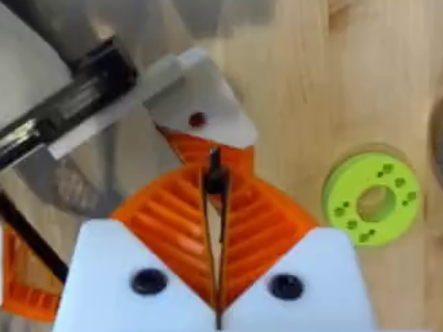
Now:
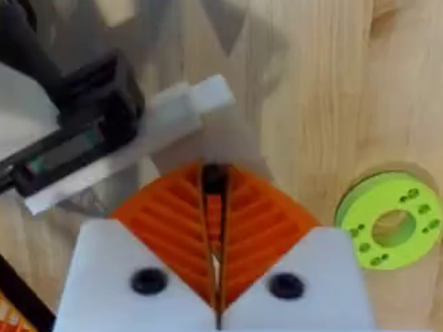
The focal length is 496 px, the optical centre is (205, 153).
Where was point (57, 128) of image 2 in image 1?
[69, 81]
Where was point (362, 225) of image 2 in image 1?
[346, 203]
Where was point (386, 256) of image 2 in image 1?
[373, 232]
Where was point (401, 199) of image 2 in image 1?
[378, 175]
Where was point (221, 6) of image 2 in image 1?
[197, 15]
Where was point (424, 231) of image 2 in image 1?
[404, 203]
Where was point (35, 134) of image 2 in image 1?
[53, 82]
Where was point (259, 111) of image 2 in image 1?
[240, 107]
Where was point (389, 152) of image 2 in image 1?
[361, 134]
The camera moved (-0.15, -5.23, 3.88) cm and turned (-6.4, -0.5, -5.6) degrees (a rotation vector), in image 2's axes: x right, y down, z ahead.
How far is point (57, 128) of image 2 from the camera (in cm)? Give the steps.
Match in image 1: (69, 81)
Lens distortion: small
With the camera's turn undone = (69, 81) rotated by (6.4, 0.5, 5.6) degrees = (81, 10)
Parallax in y = 10 - 128 = -118 px
Pixels from centre = 10 - 153 = -143 px
Depth = (focal length × move down - pixels from centre × move ahead) / parallax = (496 × (-5.23) - (-143) × 3.88) / (-118) = (-2594.08 - (-554.84)) / (-118) = -2039.24 / (-118) = 17.3 cm
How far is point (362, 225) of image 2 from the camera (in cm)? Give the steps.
Match in image 1: (346, 203)
Lens distortion: small
With the camera's turn undone = (346, 203) rotated by (6.4, 0.5, 5.6) degrees = (347, 161)
Parallax in y = 161 - 225 = -64 px
Pixels from centre = 161 - 153 = 8 px
Depth = (focal length × move down - pixels from centre × move ahead) / parallax = (496 × (-5.23) - 8 × 3.88) / (-64) = (-2594.08 - 31.04) / (-64) = -2625.12 / (-64) = 41.0 cm
